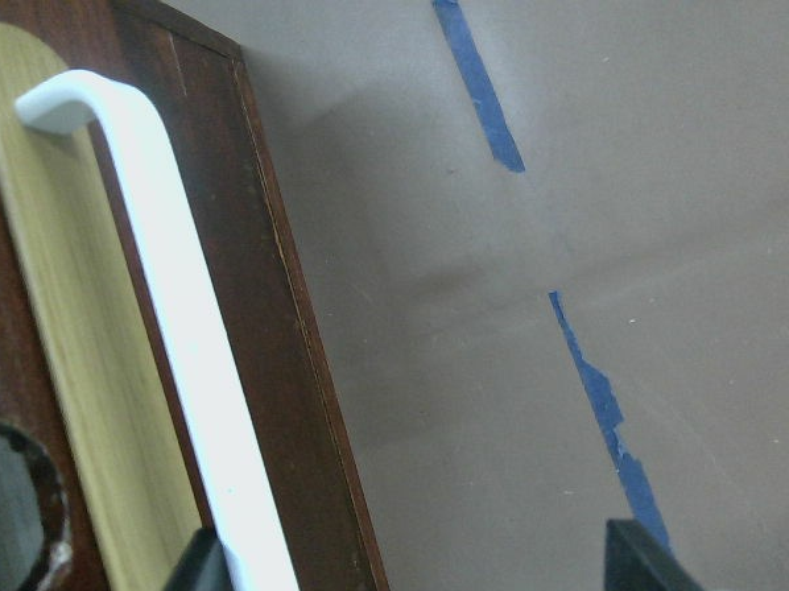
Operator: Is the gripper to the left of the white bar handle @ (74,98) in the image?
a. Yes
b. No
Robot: b
